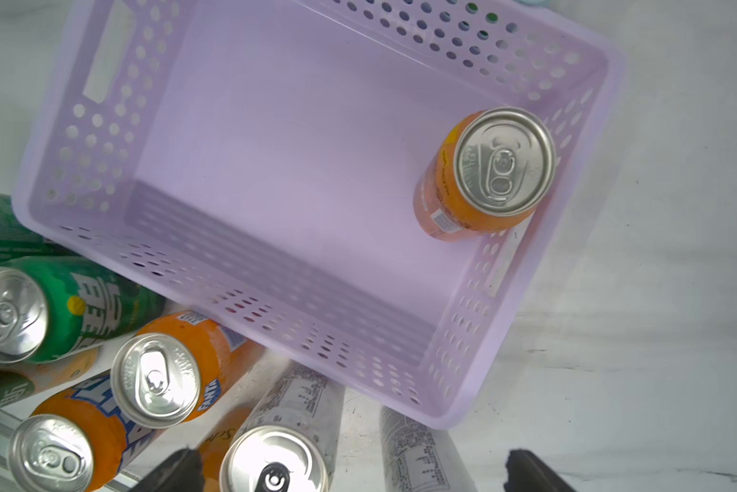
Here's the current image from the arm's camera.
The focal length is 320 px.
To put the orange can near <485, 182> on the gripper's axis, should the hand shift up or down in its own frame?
up
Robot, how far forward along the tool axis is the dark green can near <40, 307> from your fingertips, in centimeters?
~10.3 cm
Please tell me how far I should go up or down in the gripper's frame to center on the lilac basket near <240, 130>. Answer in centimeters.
up by 7.4 cm
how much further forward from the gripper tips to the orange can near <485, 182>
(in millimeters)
~119 mm
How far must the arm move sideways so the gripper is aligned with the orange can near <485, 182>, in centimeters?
right by 7.0 cm
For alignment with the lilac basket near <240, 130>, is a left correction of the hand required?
yes
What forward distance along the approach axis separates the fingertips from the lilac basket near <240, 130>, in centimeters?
~25.1 cm
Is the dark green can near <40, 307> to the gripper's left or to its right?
left
